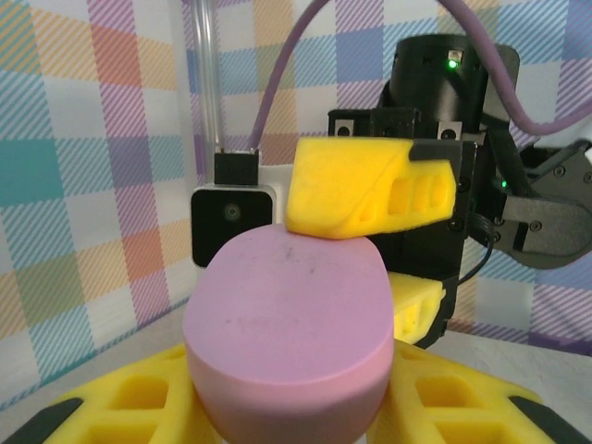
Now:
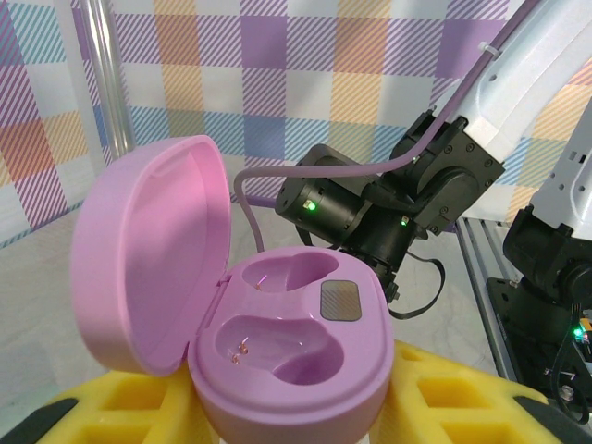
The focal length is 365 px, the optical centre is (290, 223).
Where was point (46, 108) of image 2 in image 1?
[164, 217]
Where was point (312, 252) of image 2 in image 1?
moved
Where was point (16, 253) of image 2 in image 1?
[123, 353]
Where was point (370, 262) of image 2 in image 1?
hidden
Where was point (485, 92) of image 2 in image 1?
out of view
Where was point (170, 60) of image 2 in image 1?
hidden
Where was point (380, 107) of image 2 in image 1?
hidden
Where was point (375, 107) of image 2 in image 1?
hidden
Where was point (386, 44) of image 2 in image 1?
hidden
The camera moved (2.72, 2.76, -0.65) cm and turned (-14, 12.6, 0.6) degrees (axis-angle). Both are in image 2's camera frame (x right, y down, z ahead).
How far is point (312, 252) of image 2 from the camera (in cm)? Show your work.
In image 1: it moved, so can't triangulate
Depth by eye ≈ 9.9 cm
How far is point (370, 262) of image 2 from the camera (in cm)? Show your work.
In image 1: hidden, so can't triangulate
Depth by eye ≈ 31.2 cm
